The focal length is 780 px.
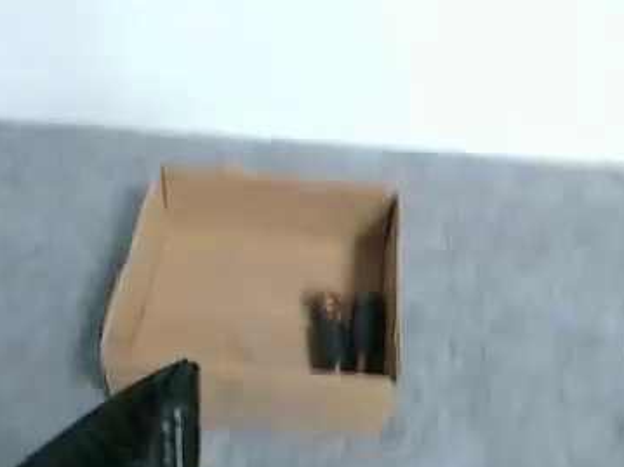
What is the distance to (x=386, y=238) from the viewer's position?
0.513 m

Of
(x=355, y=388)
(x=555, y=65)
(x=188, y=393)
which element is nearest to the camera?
(x=188, y=393)

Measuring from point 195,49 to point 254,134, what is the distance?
0.083 m

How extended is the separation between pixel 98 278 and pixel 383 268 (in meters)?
0.180

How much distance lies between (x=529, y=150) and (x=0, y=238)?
1.227ft

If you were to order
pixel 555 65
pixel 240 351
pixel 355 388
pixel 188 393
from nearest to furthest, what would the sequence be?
pixel 188 393
pixel 355 388
pixel 240 351
pixel 555 65

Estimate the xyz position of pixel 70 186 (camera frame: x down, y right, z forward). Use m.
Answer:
(-0.033, -0.170, 0.541)

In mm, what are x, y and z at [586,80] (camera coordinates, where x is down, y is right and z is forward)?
(-100, 180, 529)

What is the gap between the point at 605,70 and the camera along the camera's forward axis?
52.2 centimetres

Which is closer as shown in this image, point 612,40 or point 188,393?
point 188,393

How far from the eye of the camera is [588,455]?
422mm

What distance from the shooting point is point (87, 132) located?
581 mm

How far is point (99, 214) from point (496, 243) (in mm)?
266

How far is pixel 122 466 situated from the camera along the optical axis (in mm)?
98

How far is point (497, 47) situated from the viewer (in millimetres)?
515

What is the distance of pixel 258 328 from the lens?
464mm

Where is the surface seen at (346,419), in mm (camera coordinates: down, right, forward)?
(97, 18, 410)

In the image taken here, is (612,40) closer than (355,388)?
No

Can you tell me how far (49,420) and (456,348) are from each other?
234mm

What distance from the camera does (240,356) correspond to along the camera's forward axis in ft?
1.478

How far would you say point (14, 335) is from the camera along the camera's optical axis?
45.3 centimetres

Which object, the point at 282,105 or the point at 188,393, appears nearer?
the point at 188,393

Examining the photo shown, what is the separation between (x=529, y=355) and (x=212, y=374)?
0.629 ft
